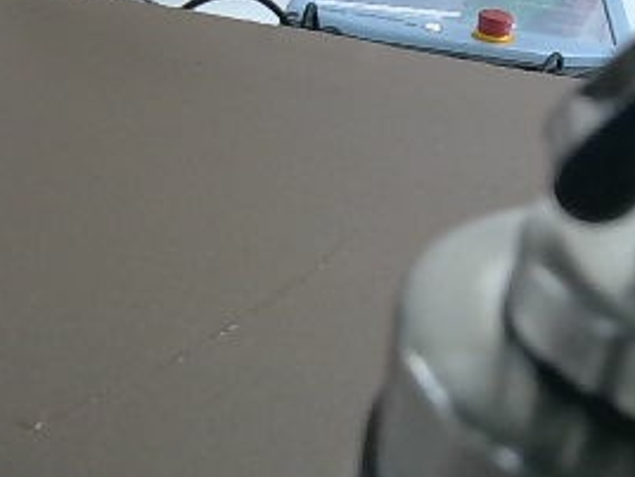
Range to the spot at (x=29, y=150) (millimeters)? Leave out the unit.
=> 473
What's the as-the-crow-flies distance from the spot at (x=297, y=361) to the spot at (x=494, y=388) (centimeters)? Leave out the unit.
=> 28
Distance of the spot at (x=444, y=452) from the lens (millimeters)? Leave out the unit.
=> 81
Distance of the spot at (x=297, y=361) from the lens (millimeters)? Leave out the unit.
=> 360
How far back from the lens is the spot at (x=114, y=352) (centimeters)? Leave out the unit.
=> 36
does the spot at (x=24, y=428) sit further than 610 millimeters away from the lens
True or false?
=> False.
